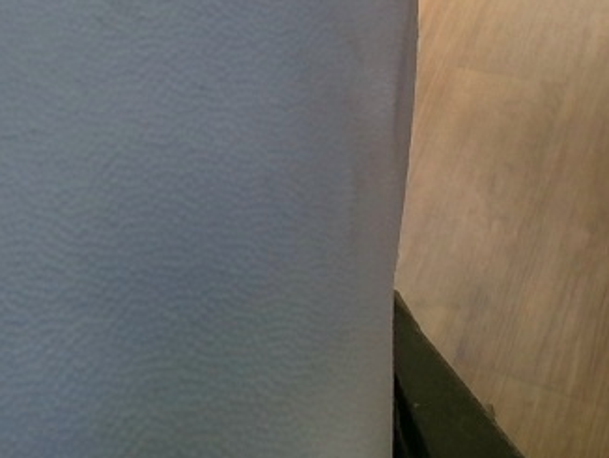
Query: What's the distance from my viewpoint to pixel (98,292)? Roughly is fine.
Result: Estimated at 6 cm.
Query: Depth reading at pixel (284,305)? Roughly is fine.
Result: Maybe 7 cm.
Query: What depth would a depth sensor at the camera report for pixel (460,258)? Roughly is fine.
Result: It's roughly 59 cm from the lens.
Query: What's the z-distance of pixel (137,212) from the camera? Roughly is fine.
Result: It's about 6 cm away.
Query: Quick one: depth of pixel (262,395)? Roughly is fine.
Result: I'd say 7 cm.
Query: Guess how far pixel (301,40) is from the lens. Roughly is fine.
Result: It's roughly 6 cm from the lens.
